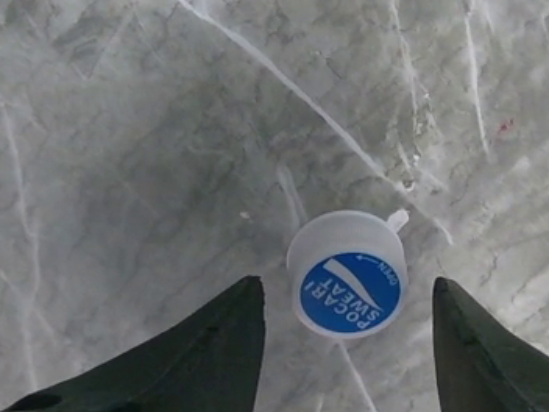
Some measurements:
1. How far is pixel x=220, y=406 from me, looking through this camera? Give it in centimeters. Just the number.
11.0
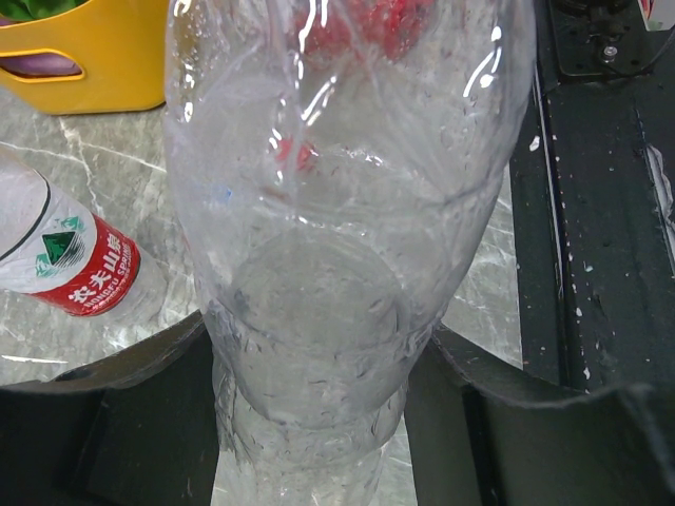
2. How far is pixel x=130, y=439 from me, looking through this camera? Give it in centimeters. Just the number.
6.9
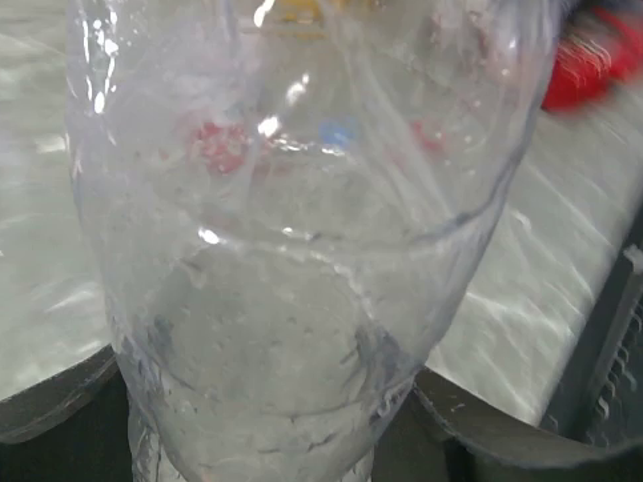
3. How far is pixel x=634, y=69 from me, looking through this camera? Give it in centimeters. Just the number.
49.2
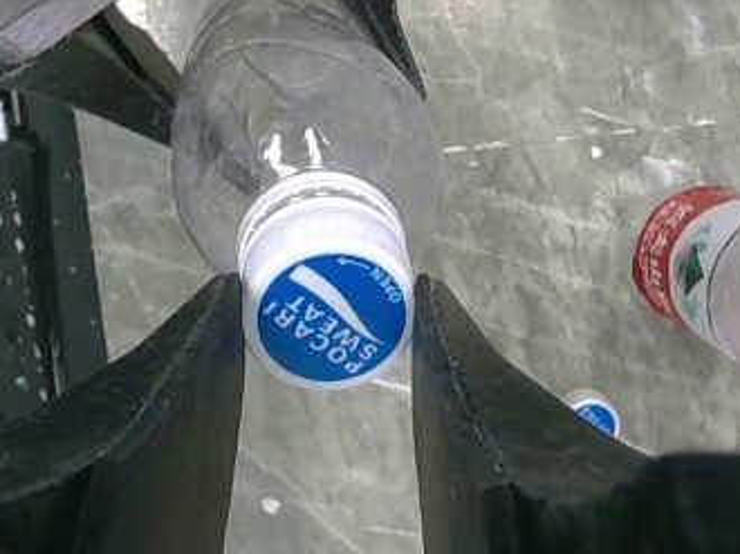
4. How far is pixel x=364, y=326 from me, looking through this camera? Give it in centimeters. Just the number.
14.1
